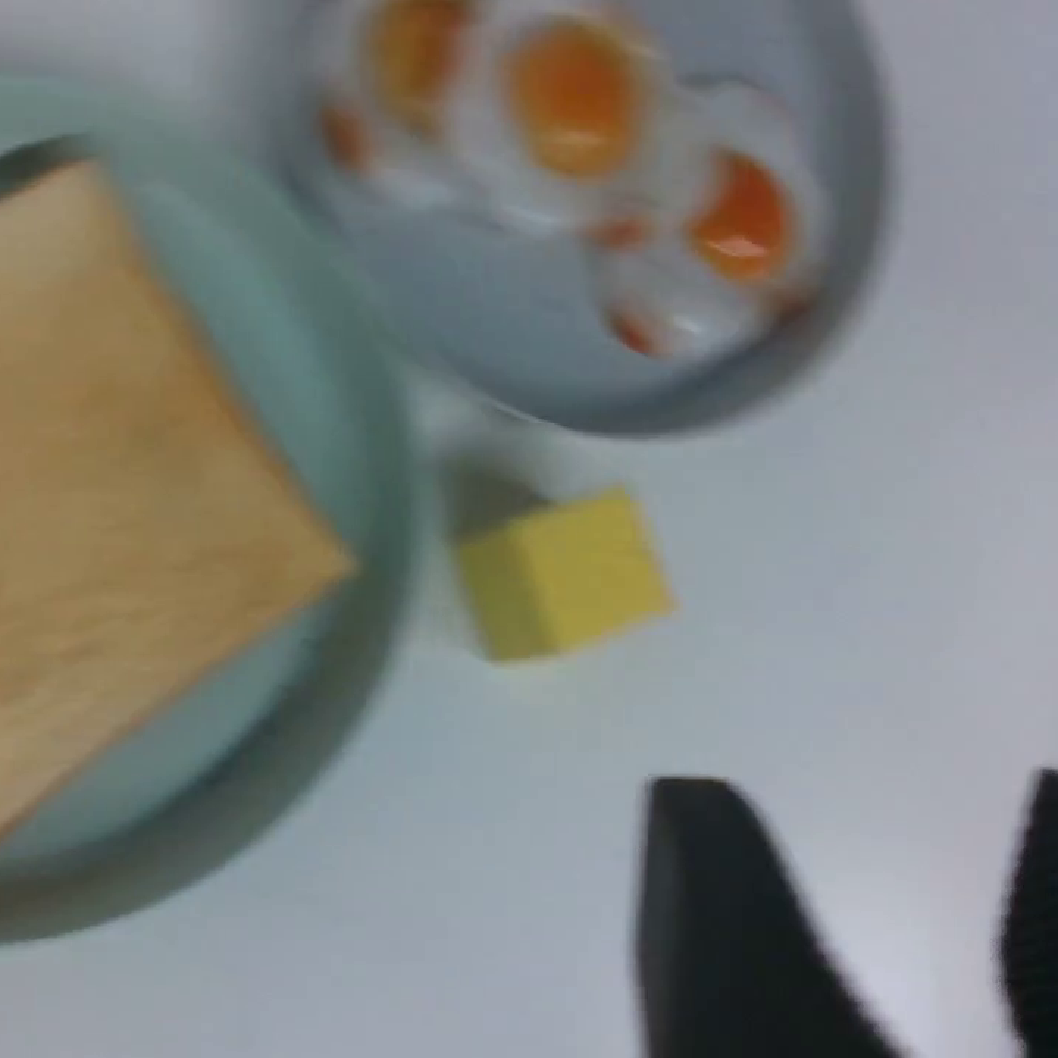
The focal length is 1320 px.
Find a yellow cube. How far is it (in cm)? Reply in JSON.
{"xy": [565, 582], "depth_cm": 31.6}
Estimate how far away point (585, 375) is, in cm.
36.0
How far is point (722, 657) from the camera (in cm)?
37.1
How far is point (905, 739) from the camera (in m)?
0.392
